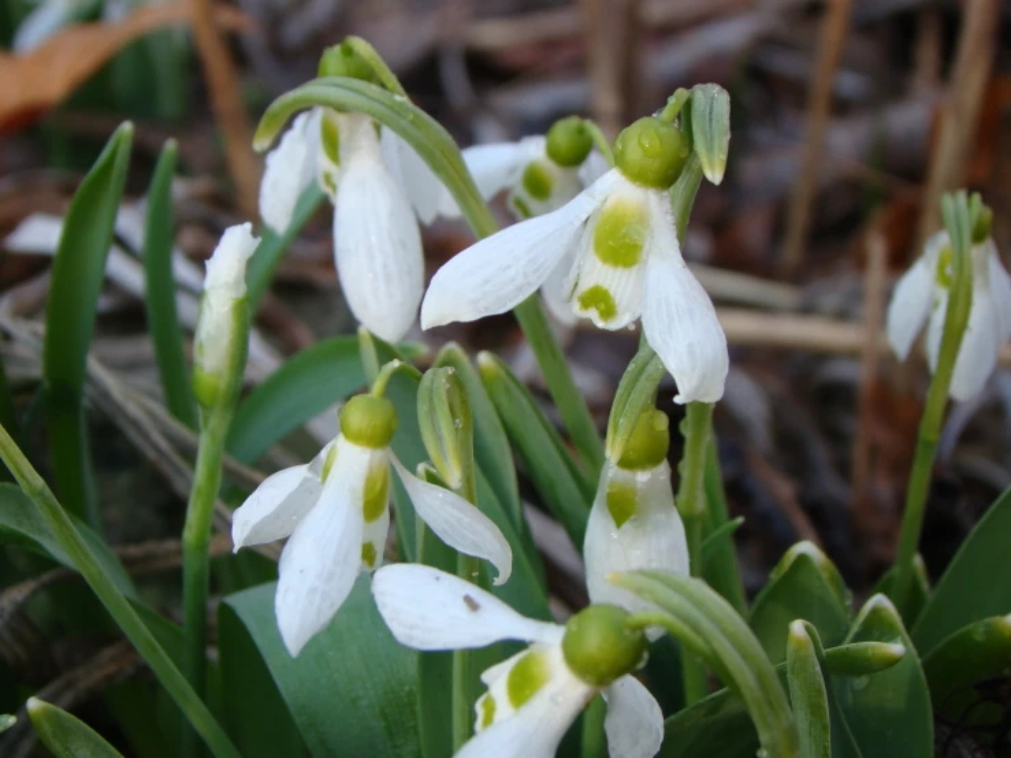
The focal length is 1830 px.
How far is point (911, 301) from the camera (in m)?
0.27
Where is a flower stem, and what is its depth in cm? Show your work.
Position in the image: (936, 394)
Opposite edges: (899, 612), (965, 197)
Span in pixels = √((965 - 899)² + (612 - 197)²) = 420 px
Actual span ≈ 5.7 cm
Depth = focal length × actual span / span in pixels = 1830 × 5.7 / 420 = 24.8 cm
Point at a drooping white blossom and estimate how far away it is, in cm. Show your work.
Position in the image: (517, 679)
Opposite edges: (375, 578), (651, 755)
Span in pixels = √((651 - 375)² + (755 - 578)²) = 328 px
Actual span ≈ 3.4 cm
Depth = focal length × actual span / span in pixels = 1830 × 3.4 / 328 = 19.0 cm
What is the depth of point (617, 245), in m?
0.21
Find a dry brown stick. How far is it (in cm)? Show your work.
Position in the image: (869, 359)
Opposite edges: (858, 501), (877, 230)
Span in pixels = √((877 - 858)² + (501 - 230)²) = 272 px
Actual span ≈ 5.4 cm
Depth = focal length × actual span / span in pixels = 1830 × 5.4 / 272 = 36.3 cm
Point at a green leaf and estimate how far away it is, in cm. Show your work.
Position in the image: (78, 319)
Opposite edges: (64, 505), (122, 125)
Span in pixels = √((122 - 64)² + (505 - 125)²) = 384 px
Actual span ≈ 5.6 cm
Depth = focal length × actual span / span in pixels = 1830 × 5.6 / 384 = 26.7 cm
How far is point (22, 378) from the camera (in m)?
0.30
